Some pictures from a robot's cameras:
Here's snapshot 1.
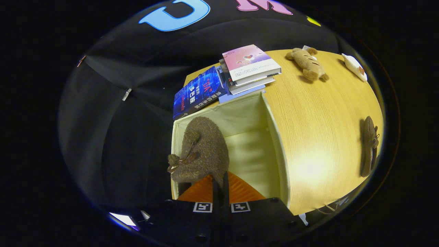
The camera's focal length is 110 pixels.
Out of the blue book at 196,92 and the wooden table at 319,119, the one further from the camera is the blue book.
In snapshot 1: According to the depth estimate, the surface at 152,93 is 0.76 m from the camera.
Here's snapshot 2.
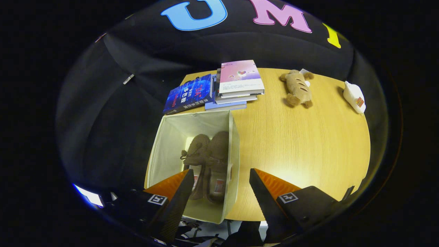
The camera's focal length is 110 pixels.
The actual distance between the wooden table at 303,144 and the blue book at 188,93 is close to 0.52 m.
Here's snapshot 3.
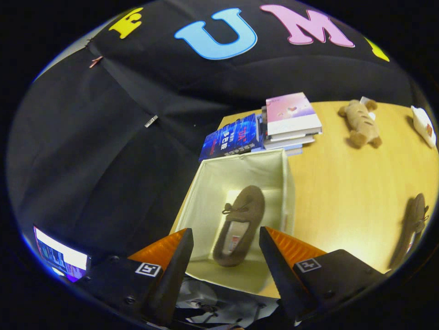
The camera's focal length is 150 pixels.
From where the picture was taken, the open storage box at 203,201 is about 0.35 m away.
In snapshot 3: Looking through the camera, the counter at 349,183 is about 0.28 m away.
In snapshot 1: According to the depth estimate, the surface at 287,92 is 0.33 m from the camera.
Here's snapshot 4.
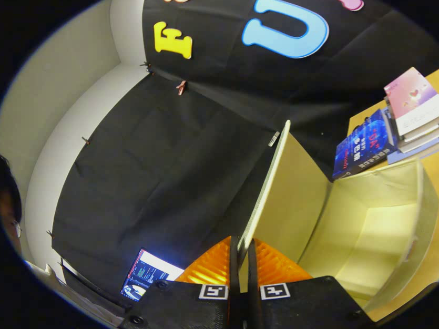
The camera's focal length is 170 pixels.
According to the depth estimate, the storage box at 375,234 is 0.23 m from the camera.
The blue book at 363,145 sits 0.38 m from the camera.
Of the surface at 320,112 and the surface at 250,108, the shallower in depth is the surface at 320,112.
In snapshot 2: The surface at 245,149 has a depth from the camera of 0.36 m.
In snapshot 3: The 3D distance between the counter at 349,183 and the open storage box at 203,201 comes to 0.39 m.
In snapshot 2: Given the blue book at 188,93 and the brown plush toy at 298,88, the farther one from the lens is the blue book.
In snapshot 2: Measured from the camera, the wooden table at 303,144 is 0.31 m away.
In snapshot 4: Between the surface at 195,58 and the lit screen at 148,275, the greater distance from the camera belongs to the surface at 195,58.
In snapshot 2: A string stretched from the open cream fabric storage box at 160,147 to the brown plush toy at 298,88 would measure 0.53 m.
